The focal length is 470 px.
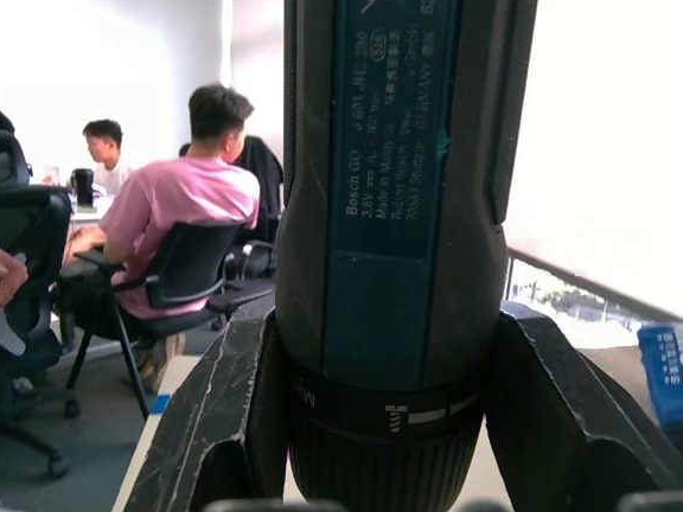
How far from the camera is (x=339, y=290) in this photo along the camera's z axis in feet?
0.222

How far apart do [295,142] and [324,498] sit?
2.45 inches

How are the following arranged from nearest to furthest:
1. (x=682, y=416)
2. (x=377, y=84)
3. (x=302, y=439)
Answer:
(x=377, y=84), (x=302, y=439), (x=682, y=416)

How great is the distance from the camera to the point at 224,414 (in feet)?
0.199

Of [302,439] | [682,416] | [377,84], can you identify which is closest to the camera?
[377,84]

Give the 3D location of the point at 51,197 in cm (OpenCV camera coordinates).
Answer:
(-68.3, -13.9, 110.8)

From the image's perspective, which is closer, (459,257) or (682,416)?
(459,257)

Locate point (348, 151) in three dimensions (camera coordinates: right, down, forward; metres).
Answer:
(0.001, -0.014, 0.062)

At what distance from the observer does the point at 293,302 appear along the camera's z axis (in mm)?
72

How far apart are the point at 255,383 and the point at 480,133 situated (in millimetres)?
45

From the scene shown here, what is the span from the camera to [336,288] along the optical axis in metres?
0.068

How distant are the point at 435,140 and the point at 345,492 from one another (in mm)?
61

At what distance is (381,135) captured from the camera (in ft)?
0.200

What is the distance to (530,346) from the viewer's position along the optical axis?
0.225 feet

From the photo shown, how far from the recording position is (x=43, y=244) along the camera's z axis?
46.09 inches

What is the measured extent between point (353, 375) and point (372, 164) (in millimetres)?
32

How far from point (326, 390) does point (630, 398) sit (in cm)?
4.3

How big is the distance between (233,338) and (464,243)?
0.038m

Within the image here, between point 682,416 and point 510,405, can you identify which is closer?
point 510,405

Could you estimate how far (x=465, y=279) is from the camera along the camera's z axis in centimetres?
6.6

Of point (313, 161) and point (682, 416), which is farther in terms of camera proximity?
point (682, 416)

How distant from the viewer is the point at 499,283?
0.072 m

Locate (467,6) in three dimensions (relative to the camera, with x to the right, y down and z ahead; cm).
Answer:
(1.6, -3.1, 5.7)
